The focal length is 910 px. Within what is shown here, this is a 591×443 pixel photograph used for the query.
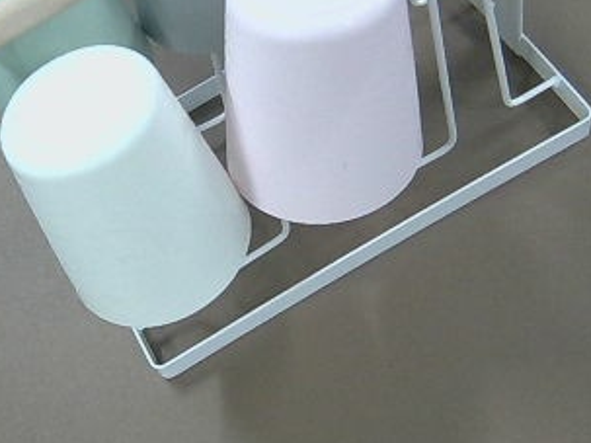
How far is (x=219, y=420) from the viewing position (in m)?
0.40

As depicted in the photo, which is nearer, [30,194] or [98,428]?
[30,194]

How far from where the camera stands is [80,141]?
27.9cm

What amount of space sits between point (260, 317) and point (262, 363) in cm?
2.1

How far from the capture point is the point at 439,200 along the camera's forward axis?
0.43m

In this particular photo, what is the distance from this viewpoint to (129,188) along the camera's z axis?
28.6cm

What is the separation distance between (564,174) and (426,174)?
6.0 cm

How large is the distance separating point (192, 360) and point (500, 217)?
0.501 feet

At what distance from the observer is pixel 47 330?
1.418ft

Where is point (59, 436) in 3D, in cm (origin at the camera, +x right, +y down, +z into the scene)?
(-10.9, 9.9, 40.7)

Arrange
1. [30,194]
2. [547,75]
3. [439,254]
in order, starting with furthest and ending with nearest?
[547,75]
[439,254]
[30,194]

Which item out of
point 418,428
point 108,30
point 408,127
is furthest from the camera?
point 418,428

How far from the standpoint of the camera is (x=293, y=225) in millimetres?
437

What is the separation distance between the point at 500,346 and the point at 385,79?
0.472ft

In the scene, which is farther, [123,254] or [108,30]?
[108,30]

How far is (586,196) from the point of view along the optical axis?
41.7 centimetres

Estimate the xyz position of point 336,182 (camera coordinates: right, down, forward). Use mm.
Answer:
(14, -14, 323)

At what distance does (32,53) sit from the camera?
0.34 metres

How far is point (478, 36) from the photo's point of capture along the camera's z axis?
1.535 ft

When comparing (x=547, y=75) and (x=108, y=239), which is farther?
(x=547, y=75)

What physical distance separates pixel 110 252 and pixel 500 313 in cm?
18.1

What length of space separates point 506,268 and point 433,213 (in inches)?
1.56

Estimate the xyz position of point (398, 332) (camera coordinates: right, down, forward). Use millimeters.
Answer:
(45, 49, 403)
